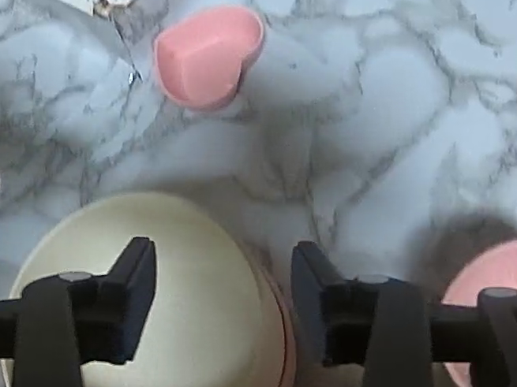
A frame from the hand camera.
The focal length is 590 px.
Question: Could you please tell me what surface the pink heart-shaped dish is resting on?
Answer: The pink heart-shaped dish is resting on a white and grey marble-patterned surface.

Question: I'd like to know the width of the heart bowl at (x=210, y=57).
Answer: 6.3 cm

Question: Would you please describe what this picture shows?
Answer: The picture shows dark gripper fingers above a marble-patterned surface with a small pink heart-shaped dish, a large round cream-coloured object, and part of another pink object at the right edge.

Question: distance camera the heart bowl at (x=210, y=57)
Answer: 38.3 cm

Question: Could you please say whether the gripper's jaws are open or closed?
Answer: The gripper's jaws are open.

